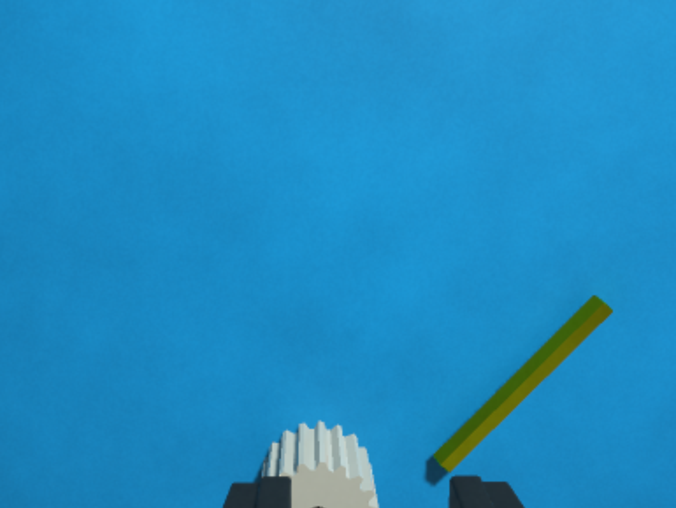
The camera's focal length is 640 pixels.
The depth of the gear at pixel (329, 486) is 161 mm.
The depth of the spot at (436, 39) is 160 mm.
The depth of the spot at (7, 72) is 157 mm.
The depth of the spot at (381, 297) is 174 mm.
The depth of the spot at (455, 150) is 166 mm.
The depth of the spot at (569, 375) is 181 mm.
